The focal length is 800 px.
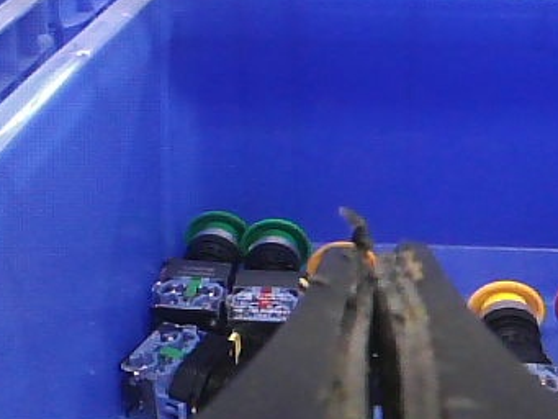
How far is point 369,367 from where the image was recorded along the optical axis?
10.2 centimetres

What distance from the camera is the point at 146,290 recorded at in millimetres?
411

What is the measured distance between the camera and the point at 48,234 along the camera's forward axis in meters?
0.295

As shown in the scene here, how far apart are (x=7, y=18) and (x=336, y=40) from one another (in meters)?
0.159

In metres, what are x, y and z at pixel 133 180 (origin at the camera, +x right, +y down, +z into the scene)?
(-0.067, -0.014, 0.386)

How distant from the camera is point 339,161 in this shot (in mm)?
459

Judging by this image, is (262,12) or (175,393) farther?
(262,12)

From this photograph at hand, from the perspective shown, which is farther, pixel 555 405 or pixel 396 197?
pixel 396 197

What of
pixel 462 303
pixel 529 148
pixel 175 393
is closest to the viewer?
pixel 462 303

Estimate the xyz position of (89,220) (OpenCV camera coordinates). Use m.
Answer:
(-0.074, 0.003, 0.334)

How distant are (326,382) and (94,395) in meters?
0.282

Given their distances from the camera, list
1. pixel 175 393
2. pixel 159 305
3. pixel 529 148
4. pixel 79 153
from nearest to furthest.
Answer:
1. pixel 79 153
2. pixel 175 393
3. pixel 159 305
4. pixel 529 148

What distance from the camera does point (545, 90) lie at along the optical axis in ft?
1.395

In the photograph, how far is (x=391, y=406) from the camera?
0.105 m

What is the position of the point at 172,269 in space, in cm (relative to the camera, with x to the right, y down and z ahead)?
(-5.3, 2.9, 42.4)

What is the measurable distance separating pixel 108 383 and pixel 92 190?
8.4 centimetres

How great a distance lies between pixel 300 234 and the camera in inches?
17.55

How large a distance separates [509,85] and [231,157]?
0.528 feet

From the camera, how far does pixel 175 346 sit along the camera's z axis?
37.7cm

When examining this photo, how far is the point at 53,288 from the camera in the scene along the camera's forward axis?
301 millimetres

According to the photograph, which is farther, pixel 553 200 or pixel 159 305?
pixel 553 200

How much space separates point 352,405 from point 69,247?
9.86 inches

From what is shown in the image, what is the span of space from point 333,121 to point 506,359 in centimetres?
37.1
